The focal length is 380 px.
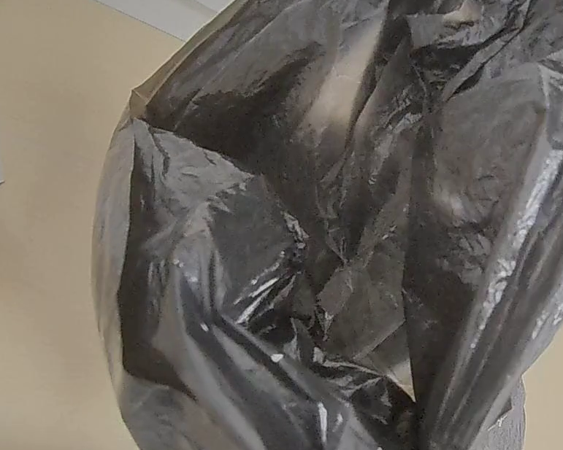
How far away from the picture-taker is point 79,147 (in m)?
0.459

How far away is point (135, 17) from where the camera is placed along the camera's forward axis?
56.9 cm

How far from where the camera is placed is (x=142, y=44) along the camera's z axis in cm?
56.0

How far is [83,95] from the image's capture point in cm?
48.4

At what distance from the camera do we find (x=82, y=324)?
388mm

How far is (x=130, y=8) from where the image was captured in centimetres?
54.9

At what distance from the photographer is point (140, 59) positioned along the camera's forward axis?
1.802 feet

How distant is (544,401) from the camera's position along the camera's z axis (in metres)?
0.685
